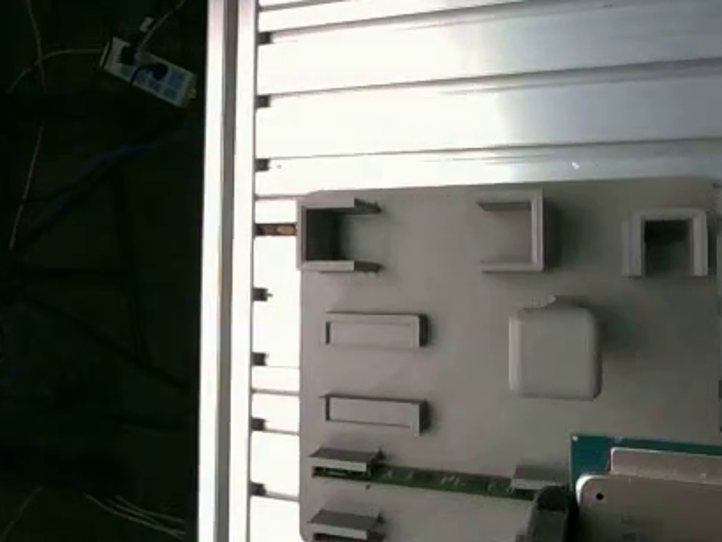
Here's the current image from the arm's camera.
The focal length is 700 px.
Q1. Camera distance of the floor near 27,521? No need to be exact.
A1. 1.40 meters

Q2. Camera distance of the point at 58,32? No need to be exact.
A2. 1.39 meters

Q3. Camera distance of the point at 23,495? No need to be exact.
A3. 1.40 meters

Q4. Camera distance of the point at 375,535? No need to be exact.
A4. 0.35 meters

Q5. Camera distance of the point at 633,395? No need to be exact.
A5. 0.33 meters

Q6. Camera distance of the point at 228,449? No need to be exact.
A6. 0.38 meters

